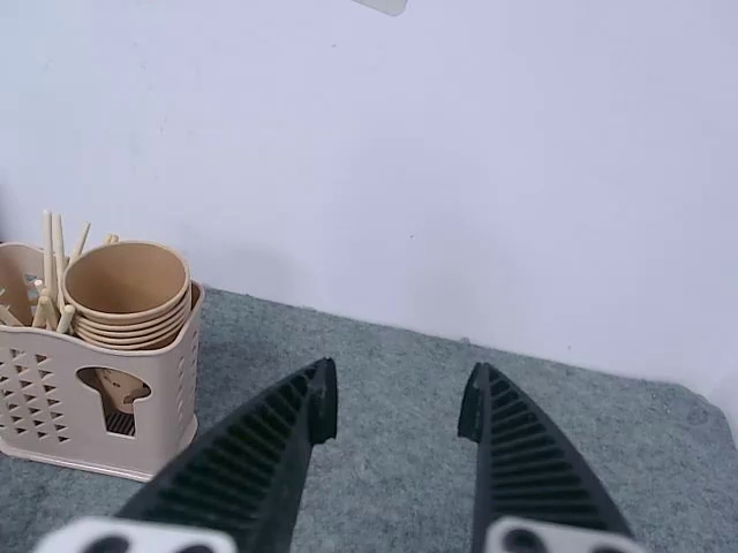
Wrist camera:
what's the real distance the point at (580, 517) to the white wall at (461, 151)
Tell me briefly. Close to 446 mm.
what's the real distance the point at (585, 130) to the point at (408, 292)
Tell me briefly. Close to 243 mm.
what's the real distance the point at (158, 391) to the point at (25, 413)
Tell me briefly. Close to 113 mm.
what's the real distance the point at (479, 101) to the point at (317, 157)
Tell me briefly. Close to 158 mm.
Which object, the point at (317, 157) or the point at (580, 517), has more distance to the camera? Tell me briefly. The more distant is the point at (317, 157).
How much distance separates the camera from the point at (585, 130)? Tell me briefly. About 479 mm.
Camera-to-point at (25, 413) range? Tell me briefly. Its depth is about 386 mm.
Camera-to-white wall at (461, 151) range? Tell me briefly. 497 mm or so.
